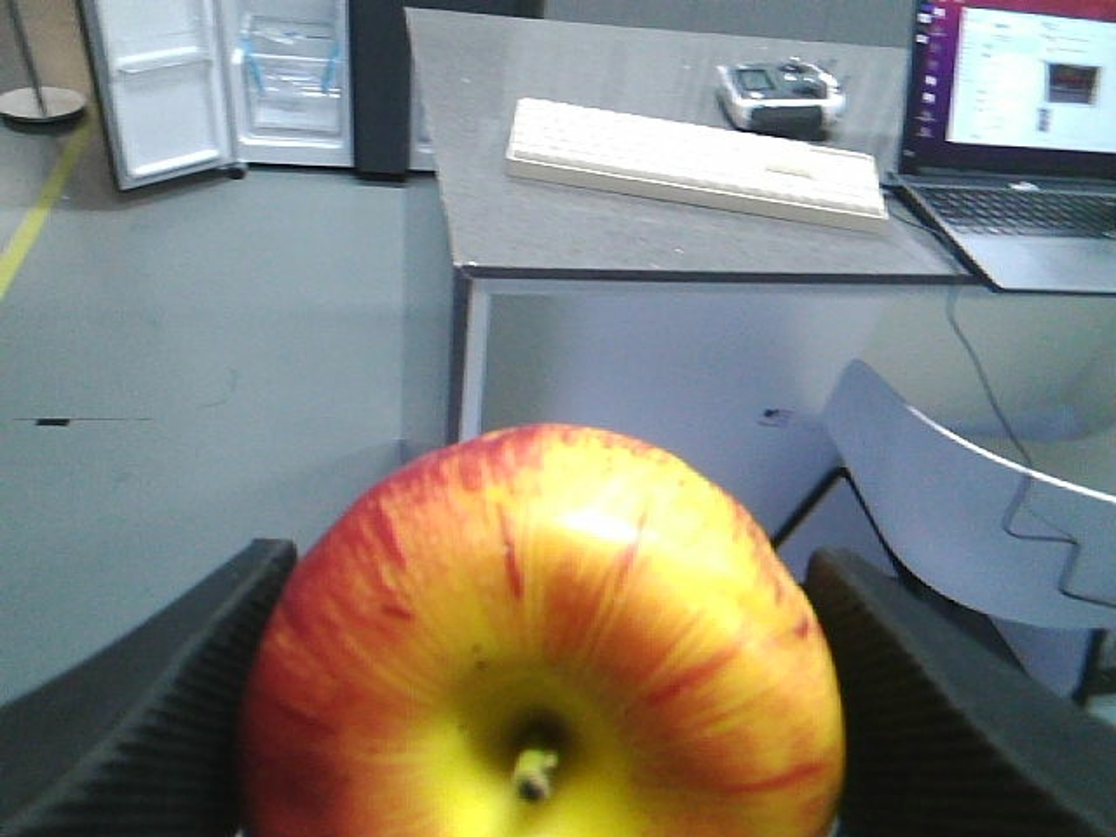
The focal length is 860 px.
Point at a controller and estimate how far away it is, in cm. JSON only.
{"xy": [780, 91], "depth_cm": 117.6}
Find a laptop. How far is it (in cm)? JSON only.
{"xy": [1020, 124], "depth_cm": 105.9}
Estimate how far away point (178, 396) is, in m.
2.013
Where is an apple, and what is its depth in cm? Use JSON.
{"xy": [558, 612], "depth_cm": 9.2}
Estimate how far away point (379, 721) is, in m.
0.091
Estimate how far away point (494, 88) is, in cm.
117.5
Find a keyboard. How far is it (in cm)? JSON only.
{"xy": [698, 159], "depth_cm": 98.8}
